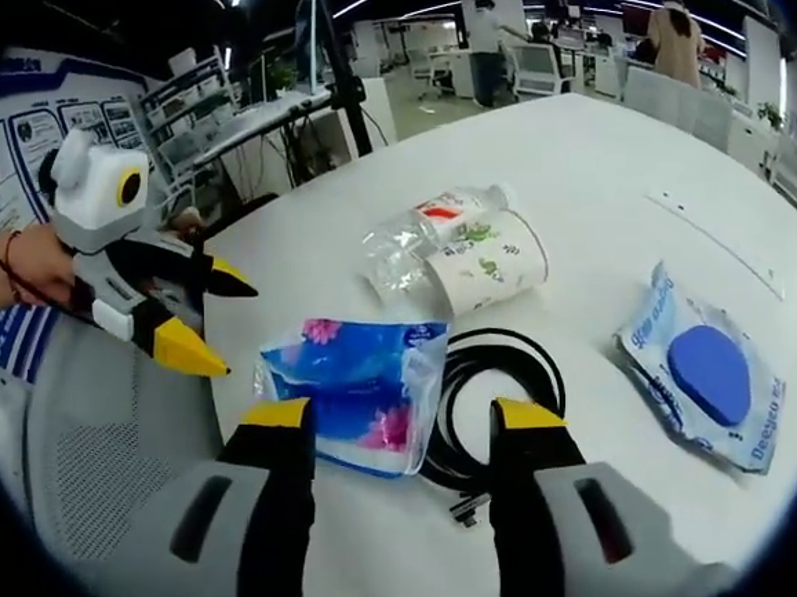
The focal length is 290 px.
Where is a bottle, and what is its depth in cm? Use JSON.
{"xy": [397, 247], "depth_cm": 24.7}
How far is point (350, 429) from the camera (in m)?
0.15
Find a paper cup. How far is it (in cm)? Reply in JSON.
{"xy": [495, 259], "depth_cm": 19.9}
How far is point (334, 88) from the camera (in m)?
0.53
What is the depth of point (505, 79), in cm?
279.5
